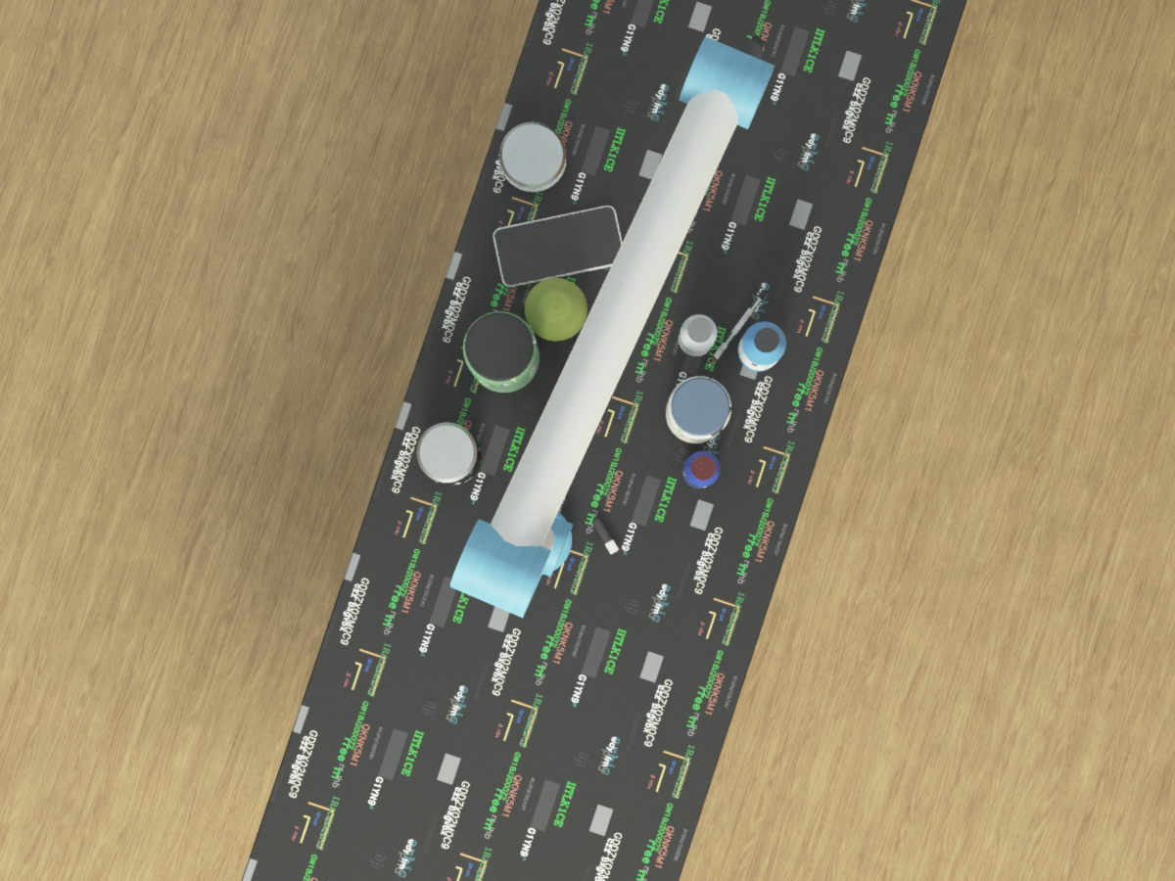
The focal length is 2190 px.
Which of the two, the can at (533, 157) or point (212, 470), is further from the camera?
point (212, 470)
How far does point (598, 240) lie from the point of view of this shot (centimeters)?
280
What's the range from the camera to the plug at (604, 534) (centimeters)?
277
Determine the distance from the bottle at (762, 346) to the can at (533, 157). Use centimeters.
39
